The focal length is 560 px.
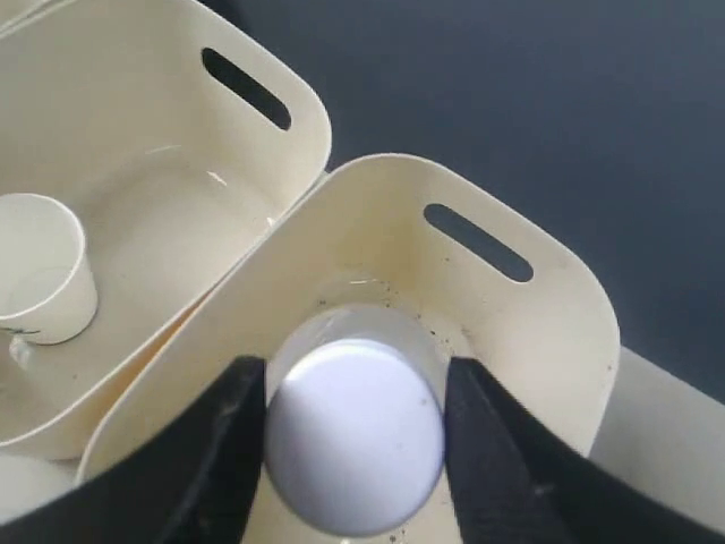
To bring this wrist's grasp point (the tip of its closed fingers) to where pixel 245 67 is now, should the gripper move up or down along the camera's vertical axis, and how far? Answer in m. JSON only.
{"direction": "up", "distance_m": 0.141}

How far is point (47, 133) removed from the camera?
35.2 cm

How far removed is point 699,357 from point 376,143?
0.306 metres

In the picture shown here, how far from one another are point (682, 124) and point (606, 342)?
137 millimetres

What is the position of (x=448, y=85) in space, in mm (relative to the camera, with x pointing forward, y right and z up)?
(393, 61, 114)

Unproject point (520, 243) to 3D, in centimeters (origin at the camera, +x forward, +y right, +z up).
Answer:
(31.8, 9.1, 0.3)

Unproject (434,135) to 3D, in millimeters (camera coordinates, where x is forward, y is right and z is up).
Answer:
(433, 57, 87)

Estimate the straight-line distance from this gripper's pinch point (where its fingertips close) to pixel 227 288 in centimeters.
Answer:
15.8

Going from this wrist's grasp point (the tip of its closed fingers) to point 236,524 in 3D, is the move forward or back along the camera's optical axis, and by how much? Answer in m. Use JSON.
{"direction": "back", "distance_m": 0.058}

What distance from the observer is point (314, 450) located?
0.080 m

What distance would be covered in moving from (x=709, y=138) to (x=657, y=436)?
0.223m

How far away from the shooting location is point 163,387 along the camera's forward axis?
25.8 cm

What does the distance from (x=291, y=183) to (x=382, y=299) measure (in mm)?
109

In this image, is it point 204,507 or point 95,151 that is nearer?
point 204,507

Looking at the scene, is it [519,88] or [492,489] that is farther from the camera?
[519,88]

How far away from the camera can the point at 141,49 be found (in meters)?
0.350

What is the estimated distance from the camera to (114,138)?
398mm

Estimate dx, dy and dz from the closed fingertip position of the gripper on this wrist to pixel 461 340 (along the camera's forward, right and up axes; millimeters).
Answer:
(292, 75, -37)

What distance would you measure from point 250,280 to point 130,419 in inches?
3.27

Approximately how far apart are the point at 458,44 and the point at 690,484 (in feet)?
1.142

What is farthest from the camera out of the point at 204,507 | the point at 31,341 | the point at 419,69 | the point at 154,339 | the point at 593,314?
the point at 419,69

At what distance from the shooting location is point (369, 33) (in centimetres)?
40.7

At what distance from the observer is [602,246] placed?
418 millimetres

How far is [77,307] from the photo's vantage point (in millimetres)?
336

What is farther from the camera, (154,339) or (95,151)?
(95,151)

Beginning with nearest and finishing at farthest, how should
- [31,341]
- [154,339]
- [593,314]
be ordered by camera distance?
[154,339] < [593,314] < [31,341]

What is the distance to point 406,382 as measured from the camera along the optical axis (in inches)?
4.01
